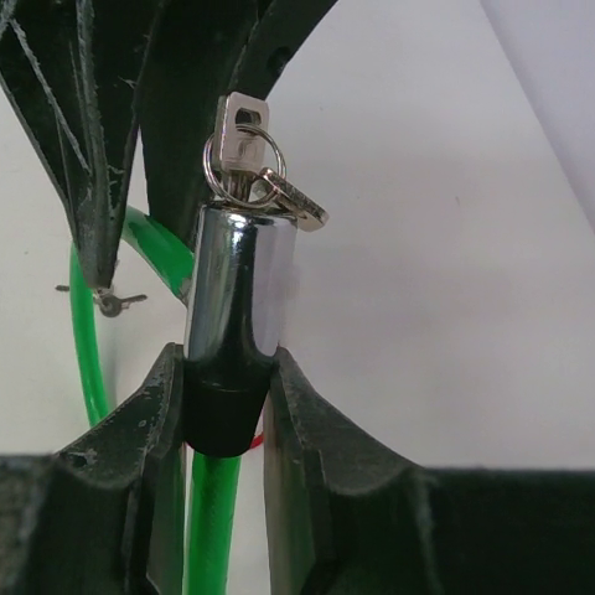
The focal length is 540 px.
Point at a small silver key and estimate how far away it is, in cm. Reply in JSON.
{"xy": [295, 203], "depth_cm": 11.5}
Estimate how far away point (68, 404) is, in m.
0.317
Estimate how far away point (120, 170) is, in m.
0.145
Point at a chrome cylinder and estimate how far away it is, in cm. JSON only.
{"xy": [244, 244], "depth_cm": 11.0}
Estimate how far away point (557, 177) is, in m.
0.582
